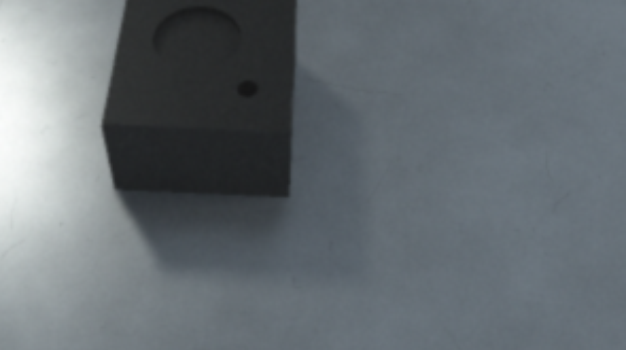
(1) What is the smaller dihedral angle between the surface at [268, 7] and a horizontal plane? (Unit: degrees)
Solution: 0°
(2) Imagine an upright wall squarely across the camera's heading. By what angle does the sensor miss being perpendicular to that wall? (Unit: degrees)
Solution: 35°
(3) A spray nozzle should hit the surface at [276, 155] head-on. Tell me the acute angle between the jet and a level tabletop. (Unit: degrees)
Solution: 0°
